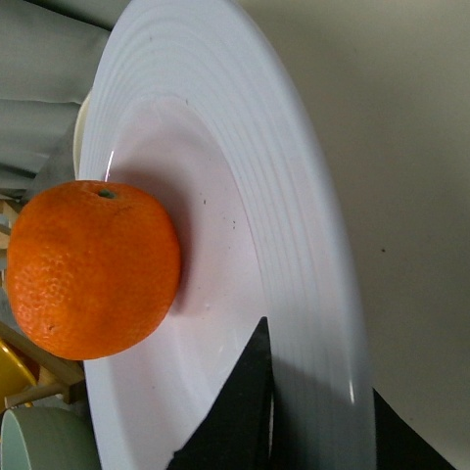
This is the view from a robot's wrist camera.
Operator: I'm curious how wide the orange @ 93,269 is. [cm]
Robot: Around 6.4 centimeters across.
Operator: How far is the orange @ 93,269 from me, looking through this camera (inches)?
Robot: Its depth is about 5.3 inches.
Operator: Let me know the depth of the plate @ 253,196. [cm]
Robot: 8.0 centimeters, roughly.
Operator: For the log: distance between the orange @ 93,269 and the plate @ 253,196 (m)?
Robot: 0.079 meters or so.
